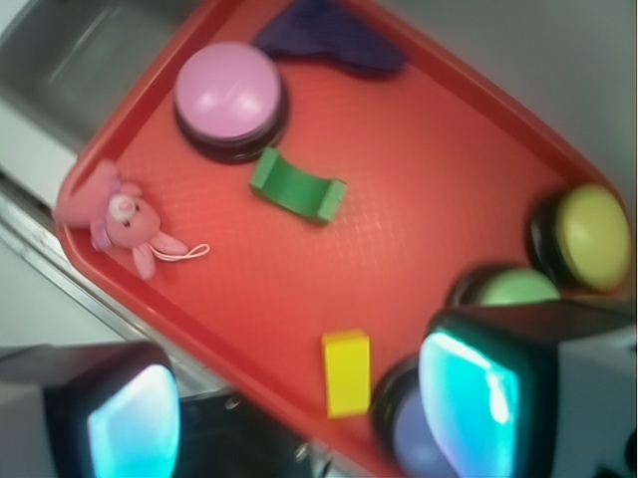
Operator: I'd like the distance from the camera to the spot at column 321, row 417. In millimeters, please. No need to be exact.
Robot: about 235 millimetres
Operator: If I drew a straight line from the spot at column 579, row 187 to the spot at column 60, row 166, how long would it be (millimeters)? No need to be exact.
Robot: about 409 millimetres
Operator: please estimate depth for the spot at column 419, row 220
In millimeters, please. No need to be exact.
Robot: about 255 millimetres
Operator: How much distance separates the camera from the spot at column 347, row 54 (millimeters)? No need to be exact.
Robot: about 251 millimetres
